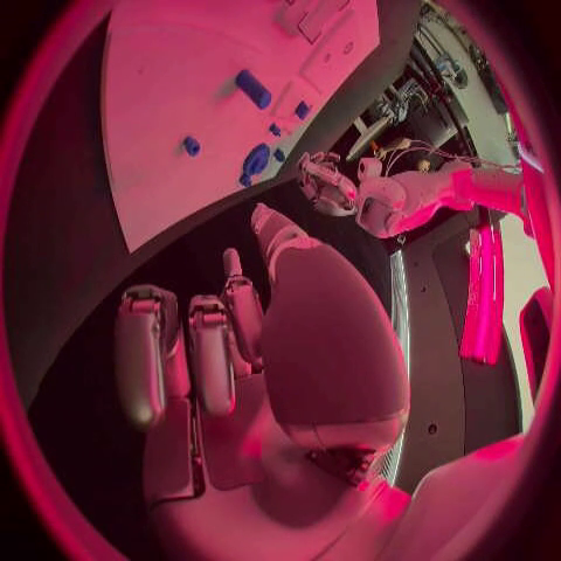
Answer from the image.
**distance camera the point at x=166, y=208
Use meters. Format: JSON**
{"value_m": 0.175}

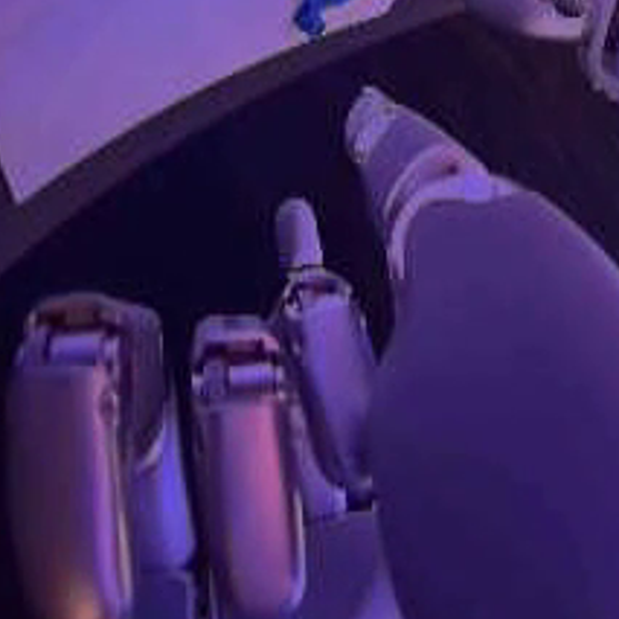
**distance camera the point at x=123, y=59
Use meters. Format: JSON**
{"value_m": 0.185}

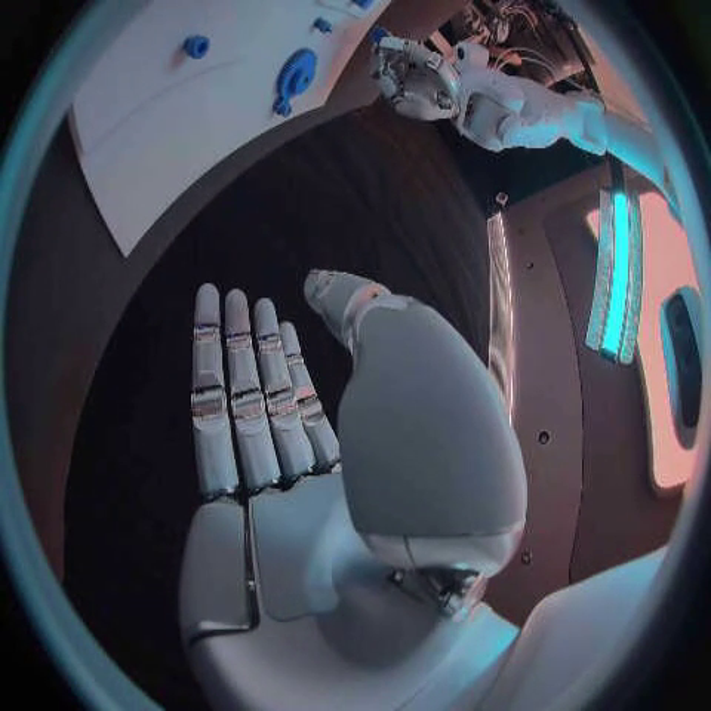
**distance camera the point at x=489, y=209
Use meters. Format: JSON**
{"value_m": 1.817}

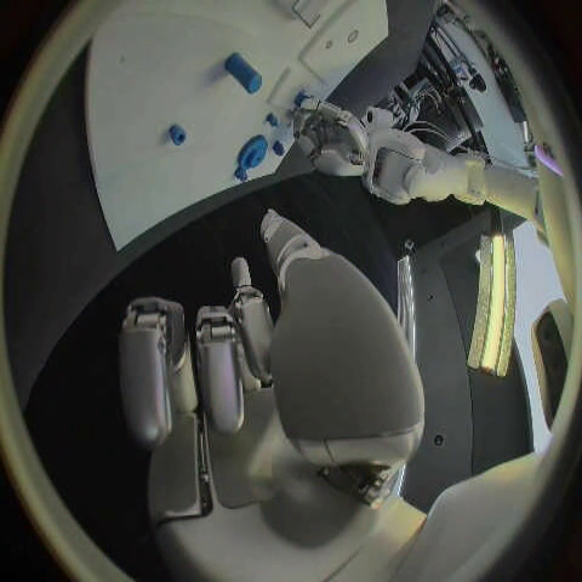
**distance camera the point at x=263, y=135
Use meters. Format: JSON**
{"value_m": 0.234}

